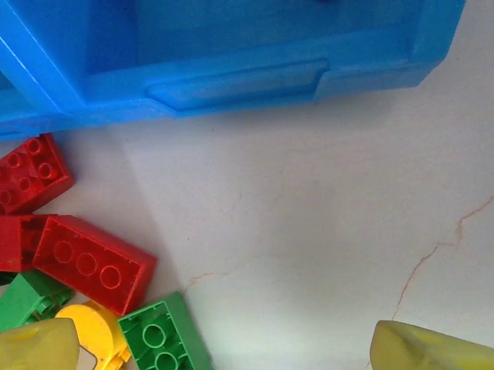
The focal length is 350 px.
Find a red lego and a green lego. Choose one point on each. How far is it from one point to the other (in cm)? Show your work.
Red lego: pixel (81, 256), depth: about 19.2 cm
Green lego: pixel (167, 350), depth: about 18.3 cm
Difference across the image: about 6.9 cm
Depth difference = 19.2 - 18.3 = 0.9 cm
Total distance = sqrt(difference across the image^2 + depth difference^2) = sqrt(6.9^2 + 0.9^2) = 7.0 cm
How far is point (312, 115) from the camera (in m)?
0.182
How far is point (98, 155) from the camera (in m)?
0.212
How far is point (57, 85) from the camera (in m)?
0.142
